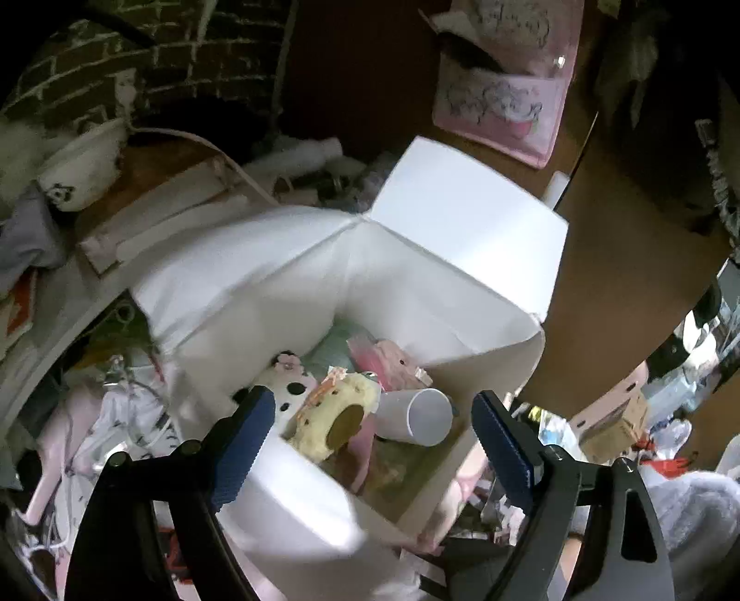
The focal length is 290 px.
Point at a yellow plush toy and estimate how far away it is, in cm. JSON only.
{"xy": [332, 414], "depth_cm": 17.4}
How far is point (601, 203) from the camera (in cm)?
30.3
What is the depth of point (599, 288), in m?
0.386
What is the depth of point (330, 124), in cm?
46.8
